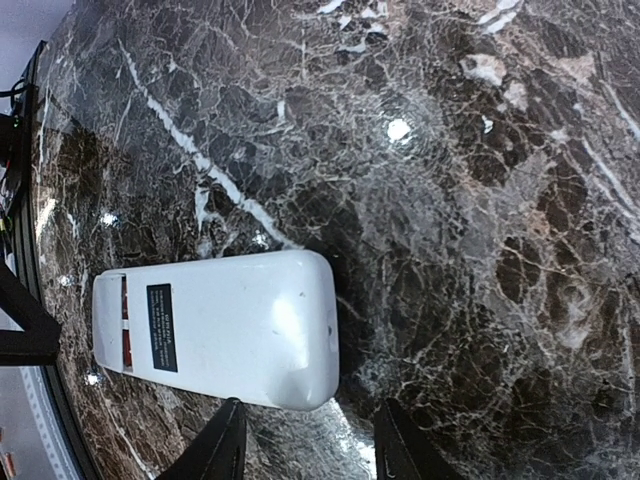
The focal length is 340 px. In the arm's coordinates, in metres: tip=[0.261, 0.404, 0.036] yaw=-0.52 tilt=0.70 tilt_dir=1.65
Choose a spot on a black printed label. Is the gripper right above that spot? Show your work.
Black printed label: pixel (158, 294)
Where the gripper would land: (321, 407)
Error right in the image ≈ -0.074 m
Error up in the image ≈ 0.034 m
Image right, in the arm's axes = (cos(yaw), sin(yaw)) = (cos(-0.52), sin(-0.52)) = (0.868, -0.497)
Image up, in the arm's axes = (-sin(yaw), cos(yaw)) = (0.497, 0.868)
Move = error right × image right + error up × image up = -0.074 × (0.868, -0.497) + 0.034 × (0.497, 0.868) = (-0.047, 0.066) m
Target = tip + move = (0.261, 0.404) + (-0.047, 0.066) = (0.214, 0.470) m
Length of the move = √((-0.047)² + 0.066²) = 0.081 m
Lined up (within 0.02 m)? 0.081 ≥ 0.02, so no
